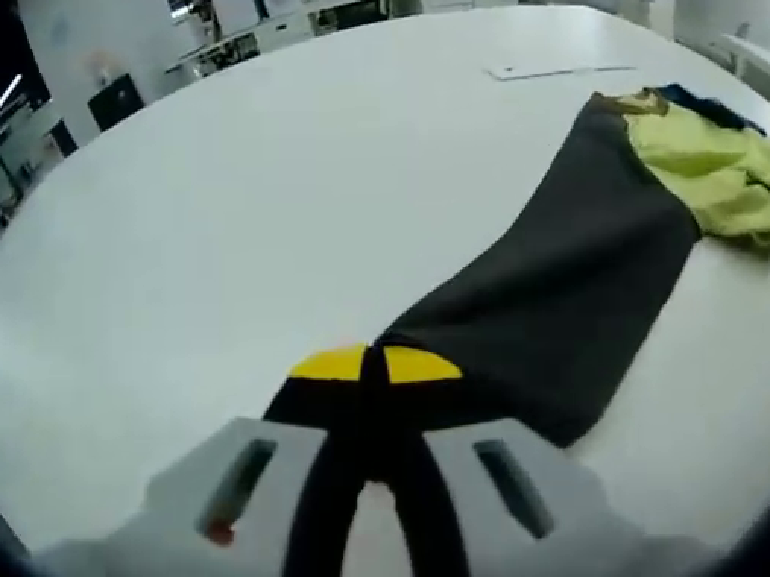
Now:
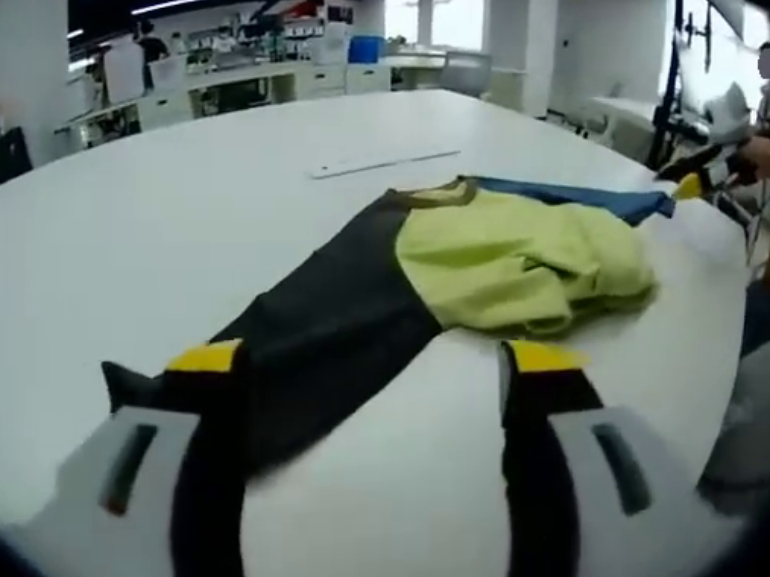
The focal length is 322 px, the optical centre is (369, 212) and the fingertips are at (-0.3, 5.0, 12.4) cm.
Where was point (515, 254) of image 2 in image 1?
[736, 167]
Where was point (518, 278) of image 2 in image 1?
[745, 191]
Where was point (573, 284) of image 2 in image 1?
out of view
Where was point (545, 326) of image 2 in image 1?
[766, 239]
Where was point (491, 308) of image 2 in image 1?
[733, 217]
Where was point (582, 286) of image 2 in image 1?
out of view
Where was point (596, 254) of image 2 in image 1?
out of view
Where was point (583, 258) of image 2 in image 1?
out of view
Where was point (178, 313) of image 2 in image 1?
[387, 227]
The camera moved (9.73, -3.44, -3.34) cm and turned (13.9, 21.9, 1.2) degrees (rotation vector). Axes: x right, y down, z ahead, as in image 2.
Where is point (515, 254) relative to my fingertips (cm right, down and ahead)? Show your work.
Same point in image 1: (736, 167)
Lens distortion: too large to triangulate
Estimated depth ≈ 26.5 cm
Right of the camera ≈ 13.0 cm
Down from the camera ≈ 3.7 cm
Offset = (right, down, depth) - fingertips = (13.0, 3.7, 26.5) - (-0.3, 5.0, 12.4) = (13.3, -1.3, 14.1) cm
Between the fingers? no
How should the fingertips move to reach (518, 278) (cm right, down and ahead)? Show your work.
Same point in image 1: (745, 191)
Lens distortion: too large to triangulate
Estimated depth ≈ 23.3 cm
Right of the camera ≈ 11.8 cm
Down from the camera ≈ 5.2 cm
Offset = (right, down, depth) - fingertips = (11.8, 5.2, 23.3) - (-0.3, 5.0, 12.4) = (12.1, 0.2, 10.9) cm
Between the fingers? no
